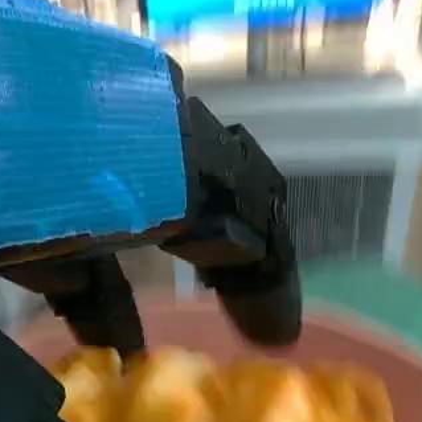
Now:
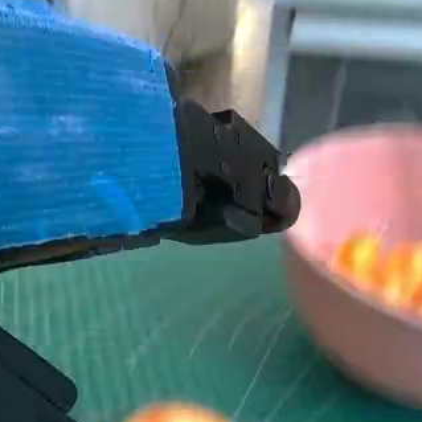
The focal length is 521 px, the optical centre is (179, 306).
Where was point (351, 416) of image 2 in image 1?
out of view
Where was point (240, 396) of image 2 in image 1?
out of view
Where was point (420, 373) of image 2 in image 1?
out of view
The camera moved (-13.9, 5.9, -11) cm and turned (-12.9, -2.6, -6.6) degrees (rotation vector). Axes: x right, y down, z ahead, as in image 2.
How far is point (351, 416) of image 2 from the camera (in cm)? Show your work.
In image 1: out of view, so can't triangulate
Estimated depth ≈ 28.4 cm
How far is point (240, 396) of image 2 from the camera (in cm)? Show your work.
In image 1: out of view, so can't triangulate
Estimated depth ≈ 29.3 cm
